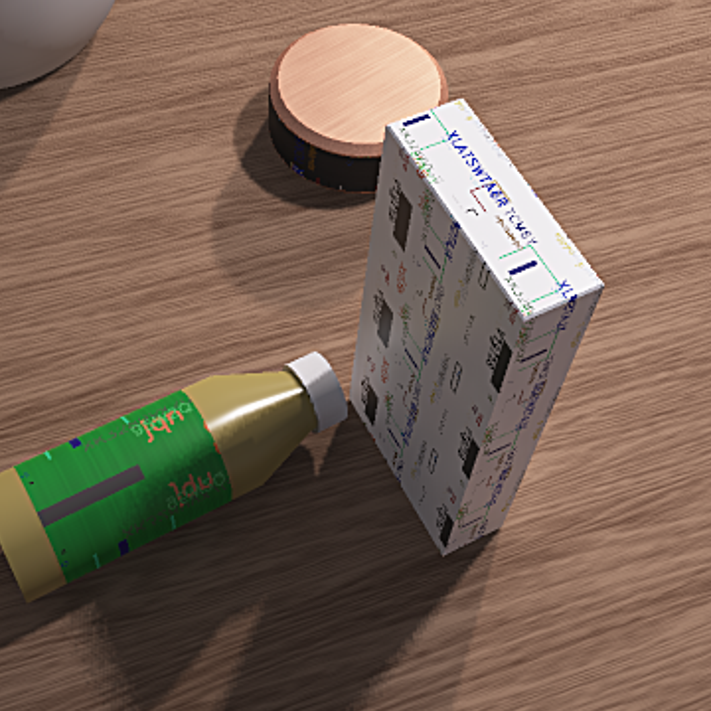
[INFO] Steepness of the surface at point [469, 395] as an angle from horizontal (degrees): 90
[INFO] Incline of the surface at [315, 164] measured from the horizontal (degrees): 90
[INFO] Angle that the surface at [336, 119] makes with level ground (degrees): 0
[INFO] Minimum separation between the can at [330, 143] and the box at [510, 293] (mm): 96
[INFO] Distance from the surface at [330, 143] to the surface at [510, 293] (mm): 227
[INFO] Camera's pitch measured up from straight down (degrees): 31
